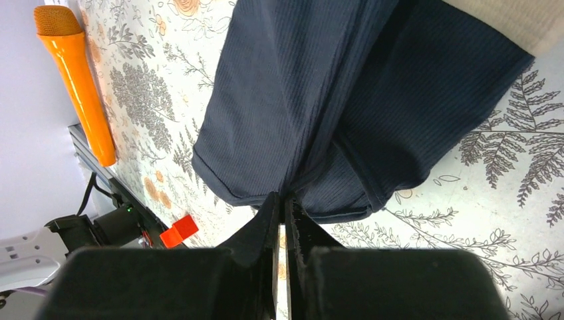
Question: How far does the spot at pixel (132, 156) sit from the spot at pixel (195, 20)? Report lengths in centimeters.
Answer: 28.5 centimeters

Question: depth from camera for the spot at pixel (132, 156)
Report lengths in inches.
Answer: 17.2 inches

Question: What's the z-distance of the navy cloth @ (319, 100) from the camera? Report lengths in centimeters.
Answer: 13.9 centimeters

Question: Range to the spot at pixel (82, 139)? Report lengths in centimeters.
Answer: 61.7 centimeters

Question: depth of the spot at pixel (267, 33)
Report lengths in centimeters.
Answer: 16.7 centimeters

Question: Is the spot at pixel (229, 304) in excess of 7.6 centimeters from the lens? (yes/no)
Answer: no

